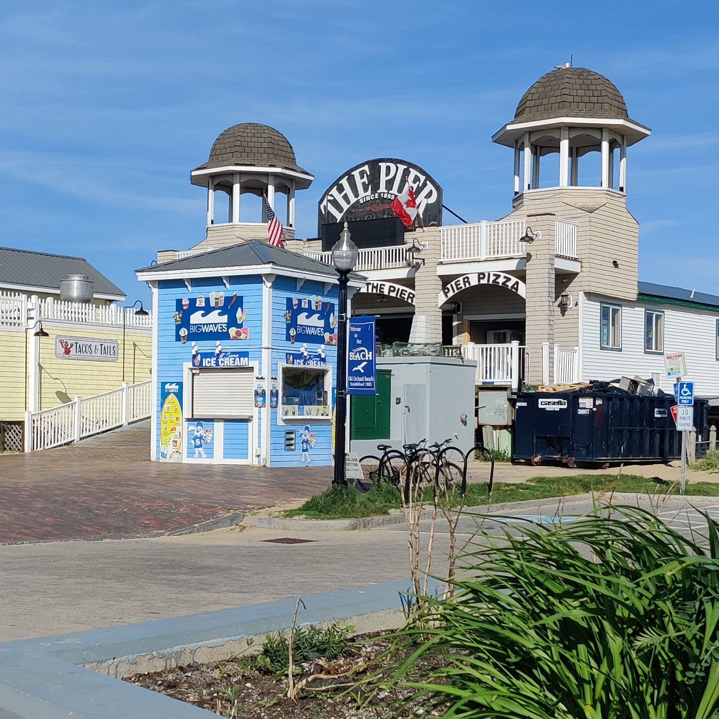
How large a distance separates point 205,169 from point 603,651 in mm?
37516

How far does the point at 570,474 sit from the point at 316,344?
21.9 feet

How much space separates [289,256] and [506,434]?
7.15 meters

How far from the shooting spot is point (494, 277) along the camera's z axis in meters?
35.1

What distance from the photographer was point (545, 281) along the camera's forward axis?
112 ft

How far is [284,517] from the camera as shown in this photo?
58.8ft

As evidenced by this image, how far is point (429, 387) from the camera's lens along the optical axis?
2762 cm

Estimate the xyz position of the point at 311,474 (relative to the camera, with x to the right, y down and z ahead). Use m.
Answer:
(-0.98, 2.36, 25.89)

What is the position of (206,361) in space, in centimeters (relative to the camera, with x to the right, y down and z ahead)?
(-352, 4, 2891)

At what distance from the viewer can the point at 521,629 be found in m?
2.93

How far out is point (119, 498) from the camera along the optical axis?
20001 mm

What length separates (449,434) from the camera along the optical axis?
93.0 ft

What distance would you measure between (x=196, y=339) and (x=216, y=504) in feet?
33.9

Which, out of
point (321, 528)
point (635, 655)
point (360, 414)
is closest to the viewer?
point (635, 655)

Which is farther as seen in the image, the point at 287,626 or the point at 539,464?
the point at 539,464

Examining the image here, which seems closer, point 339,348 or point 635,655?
point 635,655

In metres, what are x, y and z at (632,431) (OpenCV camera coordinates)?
(6.67, 1.77, 31.49)

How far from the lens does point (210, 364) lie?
28.8 metres

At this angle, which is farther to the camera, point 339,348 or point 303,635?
point 339,348

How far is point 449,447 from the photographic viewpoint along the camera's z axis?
858 inches

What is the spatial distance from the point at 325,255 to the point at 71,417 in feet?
31.0

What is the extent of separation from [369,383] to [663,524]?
17800 mm

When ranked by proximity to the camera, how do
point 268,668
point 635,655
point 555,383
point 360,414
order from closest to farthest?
point 635,655
point 268,668
point 360,414
point 555,383
